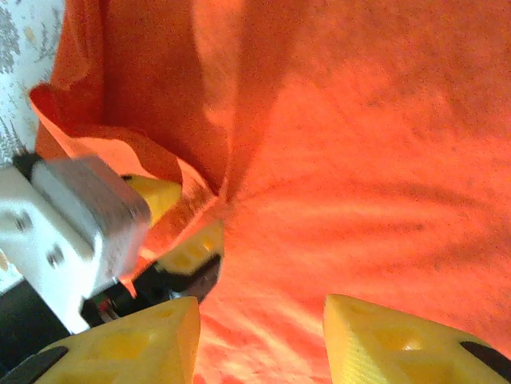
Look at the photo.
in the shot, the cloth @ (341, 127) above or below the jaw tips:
above
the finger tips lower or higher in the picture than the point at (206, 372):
higher
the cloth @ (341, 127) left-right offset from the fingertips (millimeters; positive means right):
45
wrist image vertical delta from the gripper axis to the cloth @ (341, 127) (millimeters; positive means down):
-32
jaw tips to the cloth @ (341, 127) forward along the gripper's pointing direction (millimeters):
98
